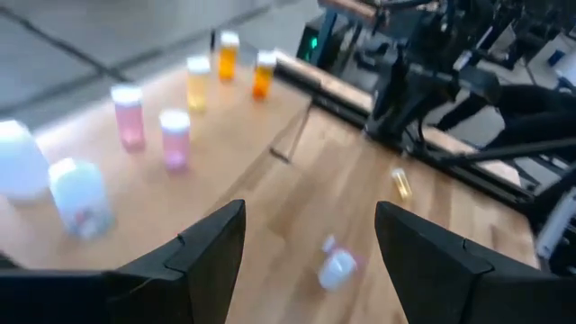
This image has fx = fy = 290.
Would it be false to say the white cap at <196, 62> is to the left of the white bottle at <76, 181> from the camera's view? Return JSON.
Answer: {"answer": "yes"}
If the gripper swept sideways toward the white cap at <196, 62>, which of its sides, right or left, would the gripper reach first, as seen from the camera? Return JSON.
Answer: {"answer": "right"}
To bring the white bottle at <76, 181> to the middle of the view, should the image content be dragged left or right? Return JSON.
Answer: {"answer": "right"}
